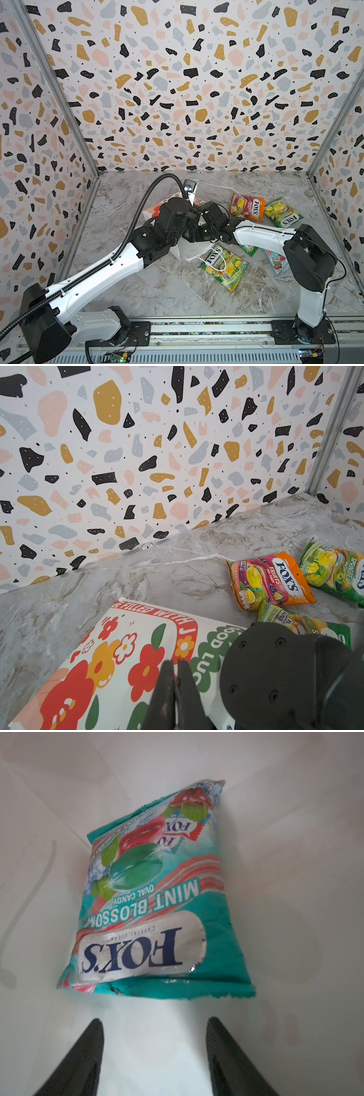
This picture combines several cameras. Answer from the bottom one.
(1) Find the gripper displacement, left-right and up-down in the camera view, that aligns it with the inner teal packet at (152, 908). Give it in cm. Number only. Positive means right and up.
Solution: [0.0, 2.6]
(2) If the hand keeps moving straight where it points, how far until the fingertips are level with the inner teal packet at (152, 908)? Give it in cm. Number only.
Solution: 6.7
